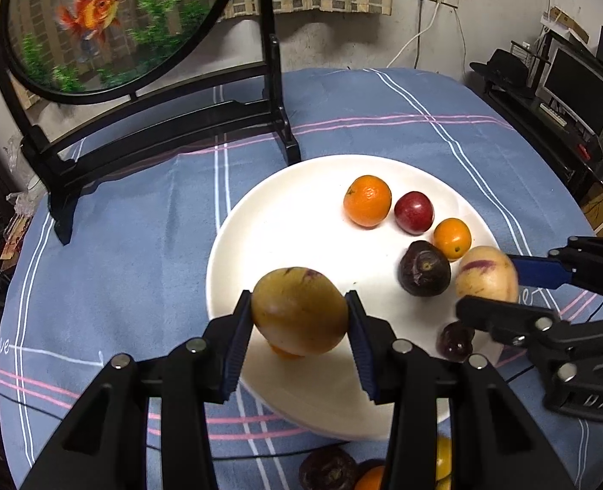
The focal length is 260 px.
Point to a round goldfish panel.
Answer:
(119, 23)

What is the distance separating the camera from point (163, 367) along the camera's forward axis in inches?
2.54

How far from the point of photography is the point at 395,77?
400mm

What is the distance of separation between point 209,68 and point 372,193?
881 mm

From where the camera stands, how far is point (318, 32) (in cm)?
69.8

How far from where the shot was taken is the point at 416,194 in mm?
216

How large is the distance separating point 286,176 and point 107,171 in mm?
263

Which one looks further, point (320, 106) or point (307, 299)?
point (320, 106)

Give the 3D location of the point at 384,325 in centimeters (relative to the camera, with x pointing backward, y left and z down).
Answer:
(-9.2, -3.1, 3.1)

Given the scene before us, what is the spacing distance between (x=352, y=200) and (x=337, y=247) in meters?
0.043

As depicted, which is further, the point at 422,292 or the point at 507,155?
the point at 507,155

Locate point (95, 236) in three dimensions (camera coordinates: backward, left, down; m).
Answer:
(-0.249, 0.253, -0.006)

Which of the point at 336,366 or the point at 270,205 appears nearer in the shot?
the point at 336,366

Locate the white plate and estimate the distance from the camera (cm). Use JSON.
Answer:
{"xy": [294, 223], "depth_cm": 24.0}

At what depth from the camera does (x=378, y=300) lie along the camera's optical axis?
0.205 metres

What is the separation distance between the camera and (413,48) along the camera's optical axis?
74.6cm

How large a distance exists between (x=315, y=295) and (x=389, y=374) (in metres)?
0.042

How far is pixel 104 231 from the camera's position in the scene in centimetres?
25.1

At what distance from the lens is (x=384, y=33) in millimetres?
714
